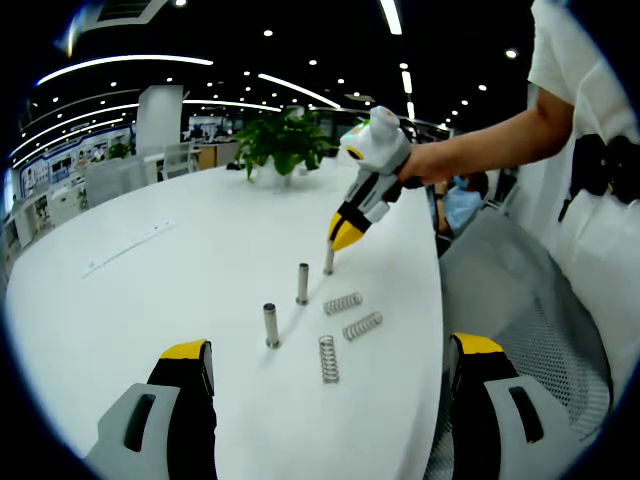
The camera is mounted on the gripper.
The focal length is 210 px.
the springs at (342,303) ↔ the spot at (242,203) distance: 0.45m.
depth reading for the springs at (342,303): 0.27m.
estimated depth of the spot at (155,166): 1.88m.
